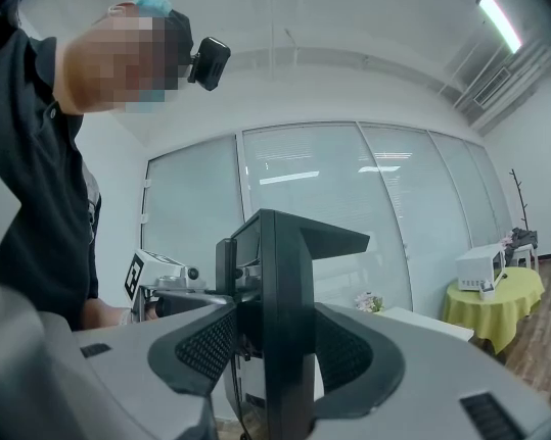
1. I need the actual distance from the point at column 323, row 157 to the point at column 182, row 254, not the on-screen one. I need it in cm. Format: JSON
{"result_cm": 129.4}
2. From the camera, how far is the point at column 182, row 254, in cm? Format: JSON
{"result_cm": 97.9}
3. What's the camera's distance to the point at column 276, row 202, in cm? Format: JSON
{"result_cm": 107.3}
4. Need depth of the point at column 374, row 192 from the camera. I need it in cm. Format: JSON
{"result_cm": 108.4}
